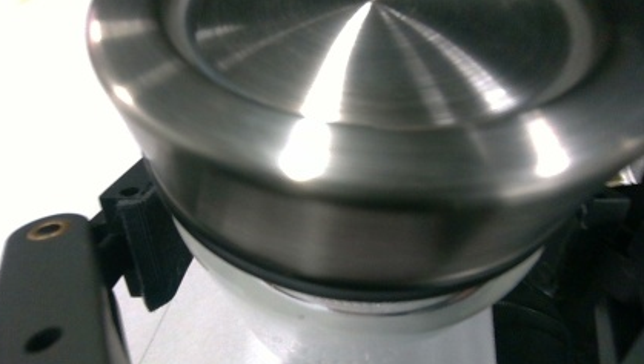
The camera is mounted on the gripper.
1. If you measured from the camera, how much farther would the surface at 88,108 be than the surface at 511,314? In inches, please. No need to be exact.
2
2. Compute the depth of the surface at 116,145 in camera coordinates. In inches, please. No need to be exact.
10
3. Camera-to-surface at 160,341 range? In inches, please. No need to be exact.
7
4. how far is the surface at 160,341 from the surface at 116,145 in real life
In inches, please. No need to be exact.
6
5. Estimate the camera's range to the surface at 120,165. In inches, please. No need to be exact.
10
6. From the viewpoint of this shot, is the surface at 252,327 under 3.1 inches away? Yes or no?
no
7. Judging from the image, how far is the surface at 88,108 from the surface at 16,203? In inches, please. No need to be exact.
4
